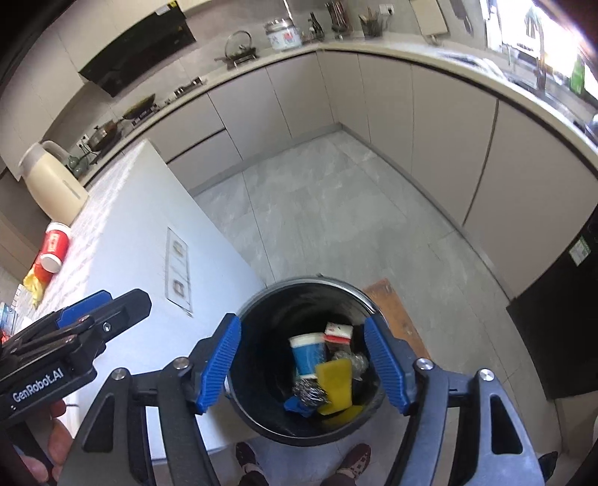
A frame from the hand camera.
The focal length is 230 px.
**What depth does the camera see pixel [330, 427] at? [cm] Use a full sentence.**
Pixel [330, 427] lies at roughly 24 cm from the camera.

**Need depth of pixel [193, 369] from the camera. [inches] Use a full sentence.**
Looking through the camera, pixel [193, 369] is about 3 in away.

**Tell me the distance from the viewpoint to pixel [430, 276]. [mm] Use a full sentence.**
Measured from the camera, pixel [430, 276] is 930 mm away.

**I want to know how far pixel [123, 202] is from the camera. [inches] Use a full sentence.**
Pixel [123, 202] lies at roughly 12 in from the camera.

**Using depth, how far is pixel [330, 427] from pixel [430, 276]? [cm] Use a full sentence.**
distance from pixel [330, 427] to pixel [430, 276] is roughly 89 cm

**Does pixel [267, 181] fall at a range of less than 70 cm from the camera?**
No

